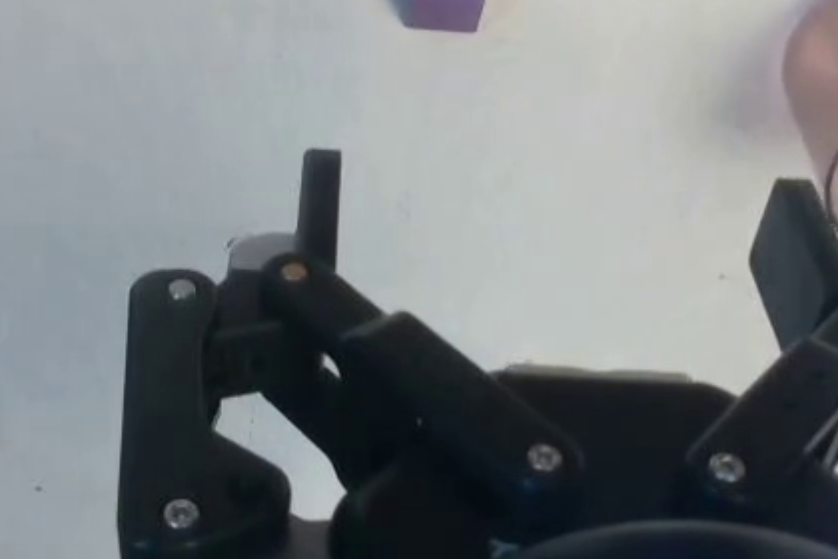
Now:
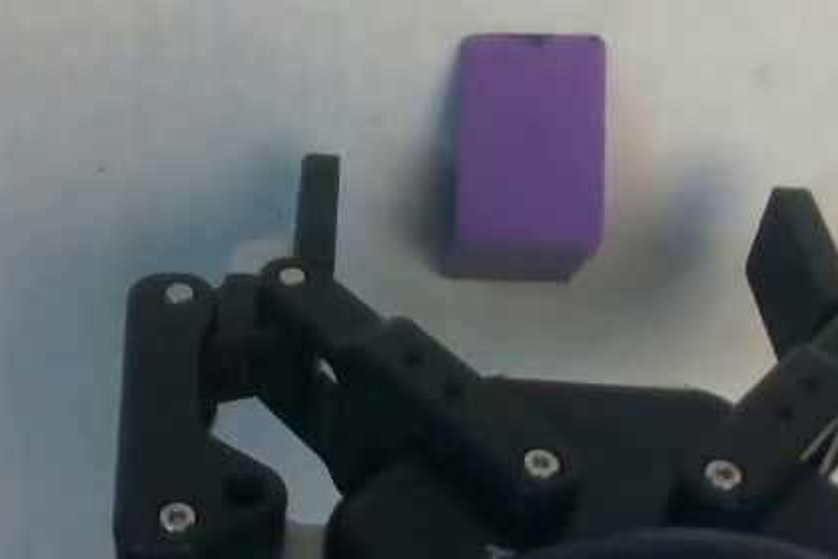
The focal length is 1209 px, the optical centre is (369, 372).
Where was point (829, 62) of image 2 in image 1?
out of view
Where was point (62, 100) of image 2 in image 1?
out of view
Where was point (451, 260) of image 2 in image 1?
[408, 10]
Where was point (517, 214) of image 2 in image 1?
out of view
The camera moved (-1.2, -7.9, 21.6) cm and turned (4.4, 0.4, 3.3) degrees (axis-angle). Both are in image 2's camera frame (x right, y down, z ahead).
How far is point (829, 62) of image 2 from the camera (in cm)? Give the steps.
Match in image 1: out of view, so can't triangulate
Estimated depth ≈ 24.7 cm
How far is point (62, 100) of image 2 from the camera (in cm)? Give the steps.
Match in image 1: out of view, so can't triangulate
Estimated depth ≈ 25.0 cm
